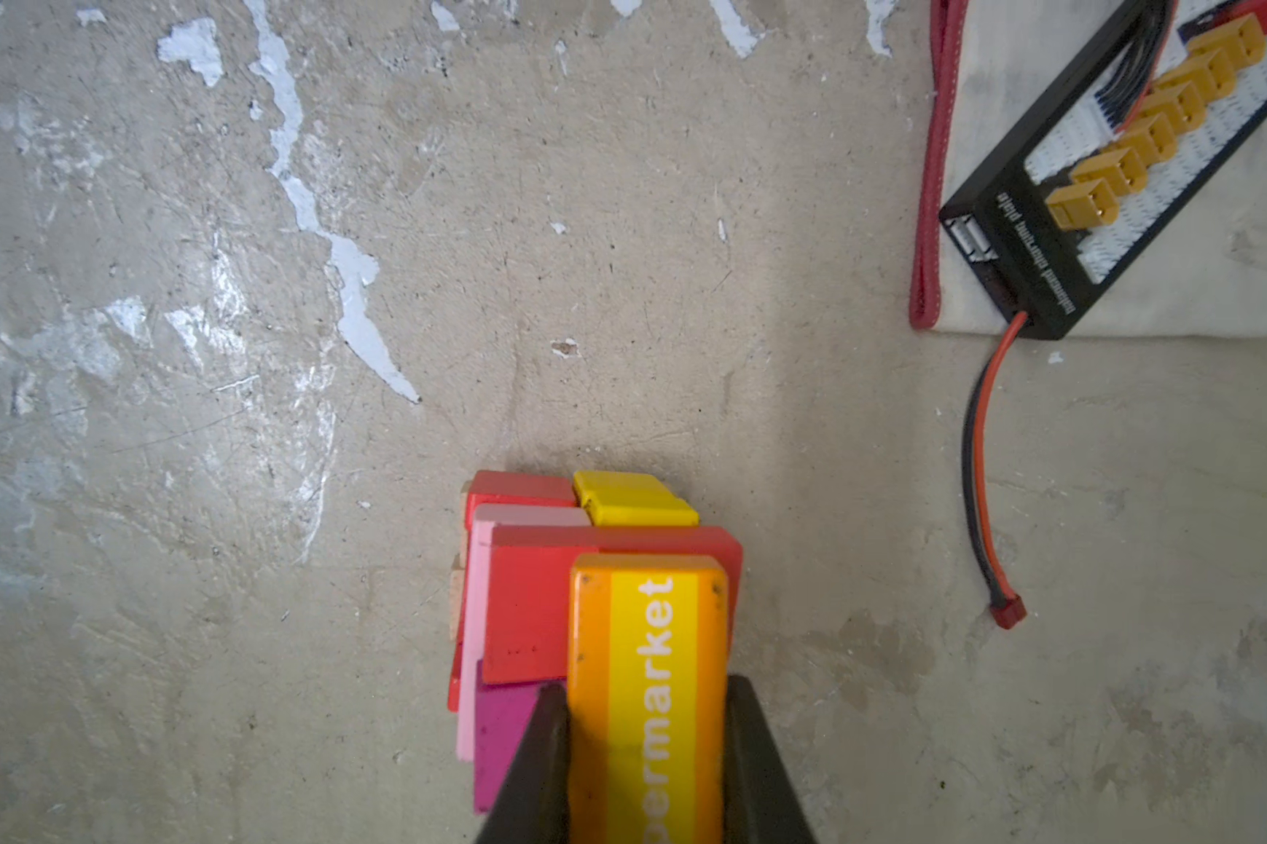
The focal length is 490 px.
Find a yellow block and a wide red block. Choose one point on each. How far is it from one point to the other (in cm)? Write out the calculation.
Yellow block: pixel (649, 614), depth ≈ 7.9 cm
Wide red block: pixel (532, 553), depth ≈ 10.7 cm
Offset in the image plane ≈ 2.4 cm
Depth offset = 10.7 - 7.9 = 2.8 cm
Distance = √(offset in the image plane² + depth offset²) = √(2.4² + 2.8²) = 3.7 cm
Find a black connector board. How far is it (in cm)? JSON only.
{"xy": [1042, 268], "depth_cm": 18.7}
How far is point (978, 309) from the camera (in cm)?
20.4
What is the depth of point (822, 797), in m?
0.233
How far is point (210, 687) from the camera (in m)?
0.165
